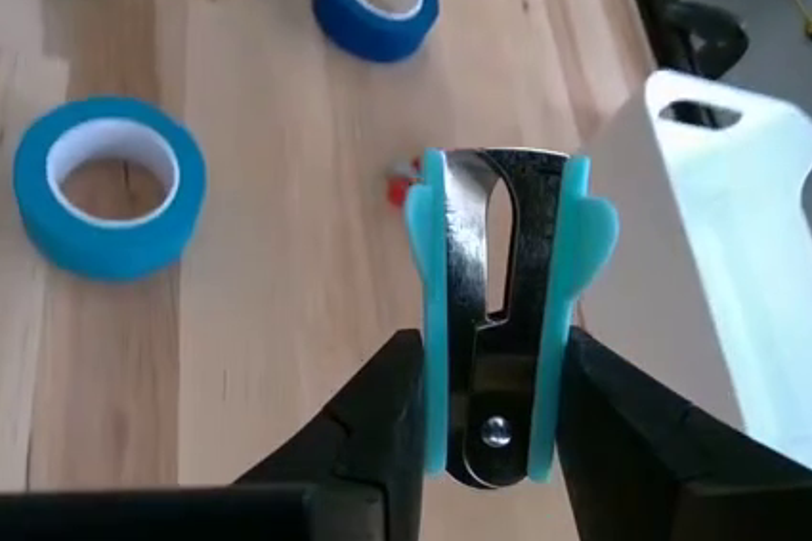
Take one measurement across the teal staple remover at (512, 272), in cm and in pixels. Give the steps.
Actual size ≈ 5.3 cm
Edge pixels: (512, 150), (512, 482)
Size in the image = 482 - 150 = 332 px
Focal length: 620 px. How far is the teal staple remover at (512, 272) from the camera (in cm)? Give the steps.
Depth = focal length · actual size / size in the image = 620 · 5.3 / 332 = 9.9 cm
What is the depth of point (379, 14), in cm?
30.3
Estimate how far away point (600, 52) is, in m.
0.422
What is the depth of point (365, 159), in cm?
29.6
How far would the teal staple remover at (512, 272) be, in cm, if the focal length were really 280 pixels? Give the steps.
Depth = focal length · actual size / size in the image = 280 · 5.3 / 332 = 4.5 cm
